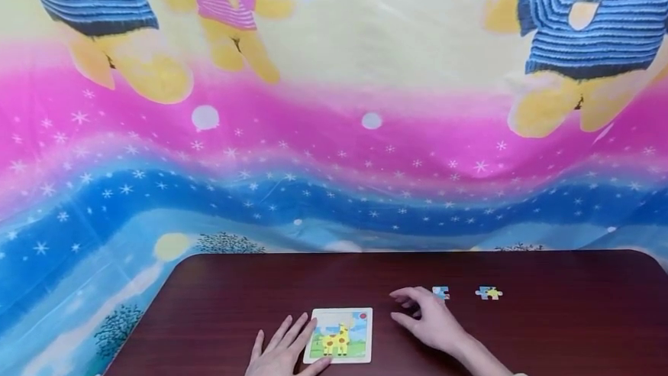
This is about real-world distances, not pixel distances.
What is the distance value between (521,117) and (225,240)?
0.624m

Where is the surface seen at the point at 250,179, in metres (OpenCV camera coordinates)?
(-0.139, -0.016, 0.634)

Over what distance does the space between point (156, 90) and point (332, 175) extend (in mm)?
269

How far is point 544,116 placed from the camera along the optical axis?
17.41 inches

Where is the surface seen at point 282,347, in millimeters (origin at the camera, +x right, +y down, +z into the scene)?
(-82, 283, 580)

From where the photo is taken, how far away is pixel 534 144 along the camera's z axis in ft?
1.554

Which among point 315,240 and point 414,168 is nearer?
point 414,168

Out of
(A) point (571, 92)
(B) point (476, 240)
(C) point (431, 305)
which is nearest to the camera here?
(A) point (571, 92)

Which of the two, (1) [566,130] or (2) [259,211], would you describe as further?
(2) [259,211]

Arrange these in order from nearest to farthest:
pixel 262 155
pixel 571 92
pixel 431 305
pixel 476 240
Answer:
pixel 571 92 → pixel 431 305 → pixel 262 155 → pixel 476 240

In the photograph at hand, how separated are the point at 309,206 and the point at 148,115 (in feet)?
0.970

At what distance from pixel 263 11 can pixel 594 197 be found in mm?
637

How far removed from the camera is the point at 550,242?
0.695 m

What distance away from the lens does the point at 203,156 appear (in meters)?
0.586

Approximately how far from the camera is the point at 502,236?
69.8 cm

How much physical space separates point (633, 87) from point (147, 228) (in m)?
0.816

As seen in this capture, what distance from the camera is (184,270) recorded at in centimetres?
80.3

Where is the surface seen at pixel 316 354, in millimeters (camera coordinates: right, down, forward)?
(-29, 302, 586)

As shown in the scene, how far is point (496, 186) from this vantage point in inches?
21.12

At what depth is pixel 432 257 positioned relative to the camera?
2.620 ft

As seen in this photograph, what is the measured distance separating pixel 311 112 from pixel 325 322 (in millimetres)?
401

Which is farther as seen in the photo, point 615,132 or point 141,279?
point 141,279

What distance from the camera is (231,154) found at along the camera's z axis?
60.0 centimetres
